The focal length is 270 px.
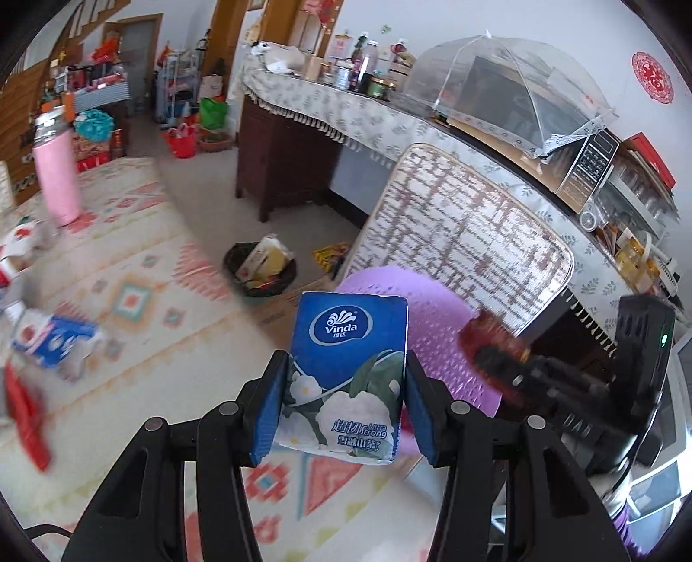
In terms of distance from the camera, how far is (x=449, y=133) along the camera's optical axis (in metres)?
0.670

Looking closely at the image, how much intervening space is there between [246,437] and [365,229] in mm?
567

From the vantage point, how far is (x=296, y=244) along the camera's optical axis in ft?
4.923

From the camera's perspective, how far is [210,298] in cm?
24.2

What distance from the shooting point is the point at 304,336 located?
4.49 inches

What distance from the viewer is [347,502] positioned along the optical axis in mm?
152

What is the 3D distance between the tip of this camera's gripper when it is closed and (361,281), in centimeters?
17.8

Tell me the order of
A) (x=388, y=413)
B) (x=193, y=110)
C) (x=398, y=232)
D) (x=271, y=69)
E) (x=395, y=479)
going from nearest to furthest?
(x=388, y=413), (x=395, y=479), (x=398, y=232), (x=271, y=69), (x=193, y=110)

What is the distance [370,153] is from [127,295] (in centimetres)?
87.5

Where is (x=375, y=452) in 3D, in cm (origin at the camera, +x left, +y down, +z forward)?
(-1.2, 6.4, 8.8)

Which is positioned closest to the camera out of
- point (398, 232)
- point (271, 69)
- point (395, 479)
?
point (395, 479)

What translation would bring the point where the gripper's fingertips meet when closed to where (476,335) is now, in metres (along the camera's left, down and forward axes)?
(-0.096, 0.000, 0.045)

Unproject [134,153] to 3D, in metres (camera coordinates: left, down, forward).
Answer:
(2.173, -1.388, 1.826)

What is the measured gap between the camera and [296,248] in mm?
1482

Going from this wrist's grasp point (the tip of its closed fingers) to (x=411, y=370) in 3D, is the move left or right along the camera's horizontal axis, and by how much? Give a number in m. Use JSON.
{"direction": "right", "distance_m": 0.026}

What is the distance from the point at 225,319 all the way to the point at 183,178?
207.6cm

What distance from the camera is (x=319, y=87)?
84.7 cm

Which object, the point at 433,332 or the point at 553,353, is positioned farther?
the point at 553,353

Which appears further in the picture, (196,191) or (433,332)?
(196,191)

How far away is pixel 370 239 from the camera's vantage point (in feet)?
1.962

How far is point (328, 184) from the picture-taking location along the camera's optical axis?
5.746ft

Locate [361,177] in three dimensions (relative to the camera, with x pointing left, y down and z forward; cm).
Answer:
(-10.7, -70.4, 158.9)

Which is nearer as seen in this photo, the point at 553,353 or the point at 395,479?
the point at 395,479

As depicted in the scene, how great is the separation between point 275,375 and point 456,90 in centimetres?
89.9

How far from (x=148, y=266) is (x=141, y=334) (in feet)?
0.296

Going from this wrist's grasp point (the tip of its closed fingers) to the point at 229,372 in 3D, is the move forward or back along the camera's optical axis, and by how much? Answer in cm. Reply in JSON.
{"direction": "forward", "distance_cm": 6.9}

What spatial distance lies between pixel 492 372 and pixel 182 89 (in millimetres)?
4088
